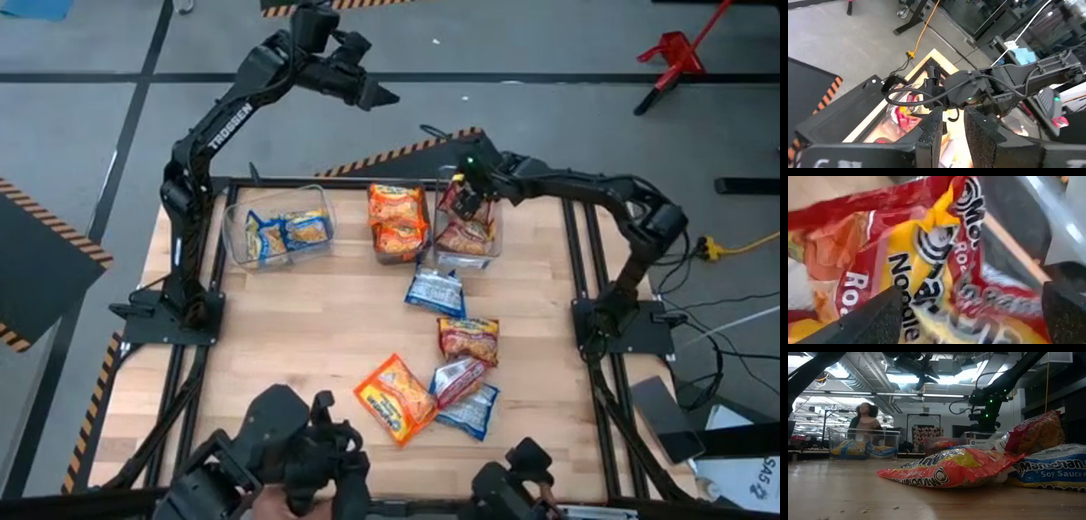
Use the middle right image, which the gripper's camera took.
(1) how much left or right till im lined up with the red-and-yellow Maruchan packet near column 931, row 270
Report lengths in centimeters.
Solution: 1.7 to the left
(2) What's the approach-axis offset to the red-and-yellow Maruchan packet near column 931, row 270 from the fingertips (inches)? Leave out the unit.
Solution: 0.3
